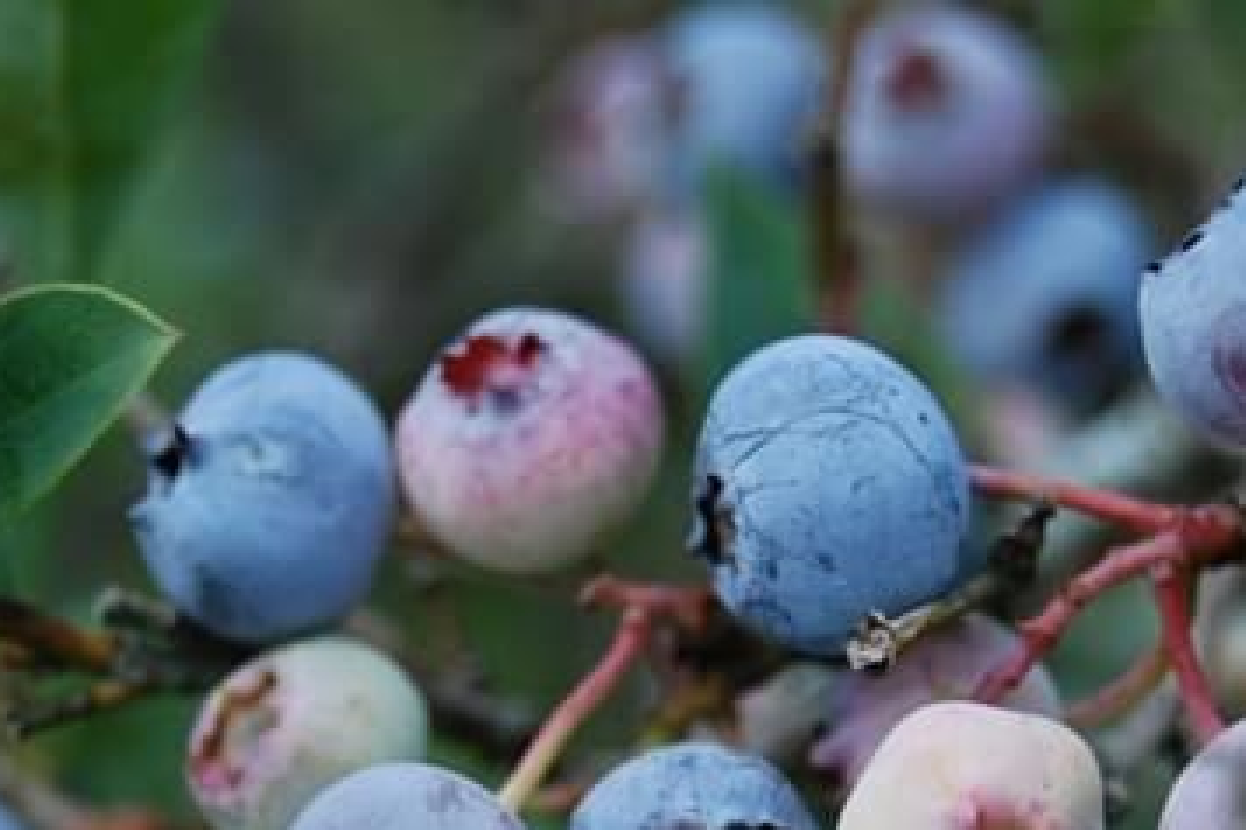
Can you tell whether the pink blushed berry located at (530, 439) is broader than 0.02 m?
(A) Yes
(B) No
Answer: B
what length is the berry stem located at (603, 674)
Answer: 0.01 m
